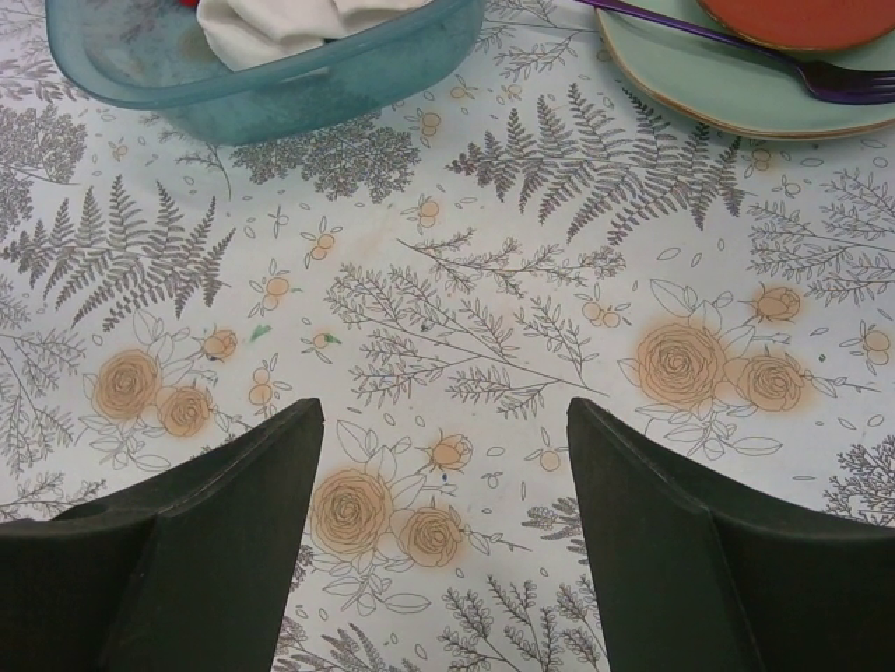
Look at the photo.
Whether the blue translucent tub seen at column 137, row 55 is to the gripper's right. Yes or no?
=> no
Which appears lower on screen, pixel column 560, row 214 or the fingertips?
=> the fingertips
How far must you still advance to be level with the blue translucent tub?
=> approximately 12.3 inches
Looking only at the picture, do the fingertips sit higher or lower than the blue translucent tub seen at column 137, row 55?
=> lower
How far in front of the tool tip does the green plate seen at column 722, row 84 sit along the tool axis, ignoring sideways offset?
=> approximately 8.3 inches
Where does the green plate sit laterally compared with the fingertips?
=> right 5.8 inches
